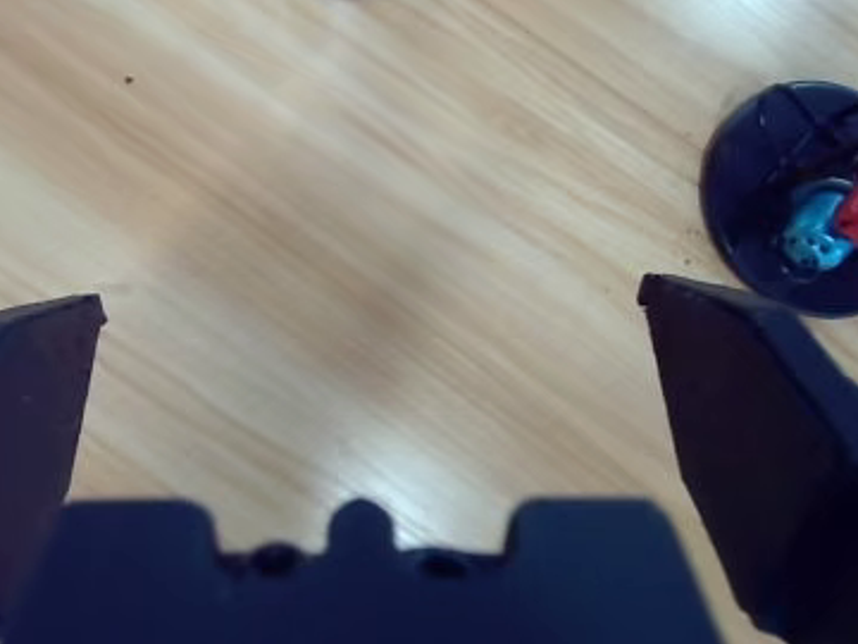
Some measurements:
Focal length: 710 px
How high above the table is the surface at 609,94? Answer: Its height is 0 millimeters.
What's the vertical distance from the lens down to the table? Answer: It's 302 millimeters up.
